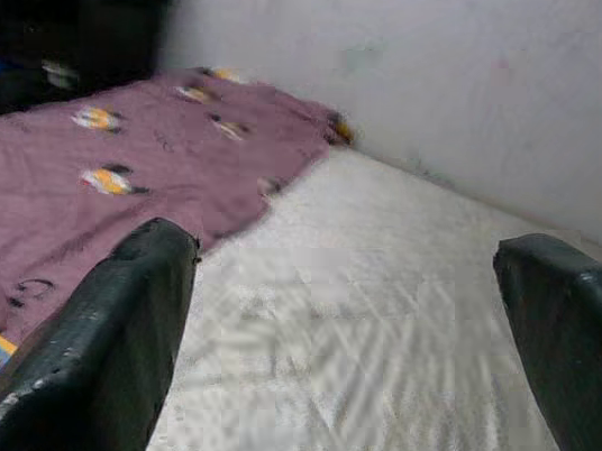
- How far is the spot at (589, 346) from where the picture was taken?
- 6.9cm
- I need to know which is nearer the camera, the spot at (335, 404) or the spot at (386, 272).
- The spot at (335, 404)
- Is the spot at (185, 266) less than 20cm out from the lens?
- Yep
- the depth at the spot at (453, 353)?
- 74.5cm
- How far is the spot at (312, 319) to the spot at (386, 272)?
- 23.6cm
